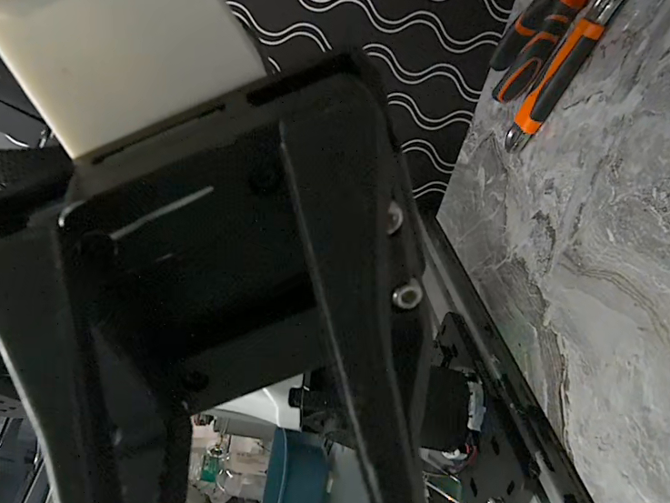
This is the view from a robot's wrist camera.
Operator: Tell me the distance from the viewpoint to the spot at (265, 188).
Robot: About 13 centimeters.
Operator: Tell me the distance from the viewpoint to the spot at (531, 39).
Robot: About 51 centimeters.
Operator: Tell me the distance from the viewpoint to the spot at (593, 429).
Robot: About 37 centimeters.
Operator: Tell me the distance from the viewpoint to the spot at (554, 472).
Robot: About 40 centimeters.
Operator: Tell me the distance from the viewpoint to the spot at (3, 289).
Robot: About 11 centimeters.
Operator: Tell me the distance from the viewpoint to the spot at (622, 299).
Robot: About 37 centimeters.
